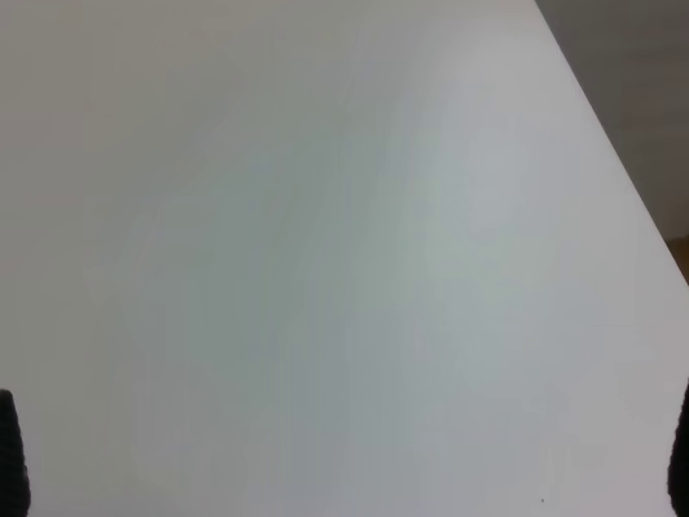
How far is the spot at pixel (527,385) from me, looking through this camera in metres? Around 0.336 meters
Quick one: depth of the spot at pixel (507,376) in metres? Around 0.338 meters
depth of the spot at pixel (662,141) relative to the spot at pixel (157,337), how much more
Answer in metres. Around 0.665 meters
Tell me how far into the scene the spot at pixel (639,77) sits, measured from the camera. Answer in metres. Around 0.896 meters
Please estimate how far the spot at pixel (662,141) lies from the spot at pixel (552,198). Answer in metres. Around 0.673 meters
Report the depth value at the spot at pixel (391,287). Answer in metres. Around 0.367 meters
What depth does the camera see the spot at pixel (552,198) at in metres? Around 0.412 meters
